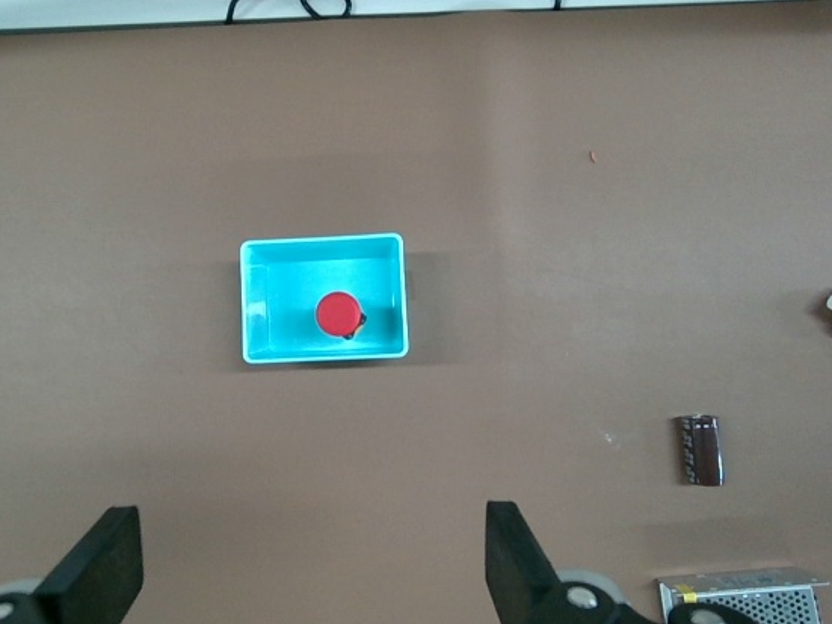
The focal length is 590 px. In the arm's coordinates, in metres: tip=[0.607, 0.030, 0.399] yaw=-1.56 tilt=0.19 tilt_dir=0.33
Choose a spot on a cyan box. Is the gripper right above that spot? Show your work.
Cyan box: at (261, 305)
Going straight down, the gripper lands at: (370, 399)
Error right in the image ~ -0.103 m
Error up in the image ~ 0.093 m
Image right, in the arm's axes = (cos(yaw), sin(yaw)) = (cos(-1.56), sin(-1.56)) = (0.011, -1.000)
Image up, in the arm's axes = (-sin(yaw), cos(yaw)) = (1.000, 0.011)
Move = error right * image right + error up * image up = -0.103 * (0.011, -1.000) + 0.093 * (1.000, 0.011) = (0.092, 0.104) m
Target = tip + move = (0.607, 0.030) + (0.092, 0.104) = (0.699, 0.134) m
Distance to move = sqrt(0.092**2 + 0.104**2) = 0.139 m
Lined up (within 0.02 m)? 0.139 >= 0.02, so no
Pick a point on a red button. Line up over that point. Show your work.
Red button: at (338, 315)
Going straight down, the gripper lands at: (370, 399)
Error right in the image ~ -0.022 m
Error up in the image ~ 0.078 m
Image right, in the arm's axes = (cos(yaw), sin(yaw)) = (cos(-1.56), sin(-1.56)) = (0.011, -1.000)
Image up, in the arm's axes = (-sin(yaw), cos(yaw)) = (1.000, 0.011)
Move = error right * image right + error up * image up = -0.022 * (0.011, -1.000) + 0.078 * (1.000, 0.011) = (0.078, 0.023) m
Target = tip + move = (0.607, 0.030) + (0.078, 0.023) = (0.685, 0.053) m
Distance to move = sqrt(0.078**2 + 0.023**2) = 0.081 m
Lined up before moving (within 0.02 m)? 0.081 >= 0.02, so no
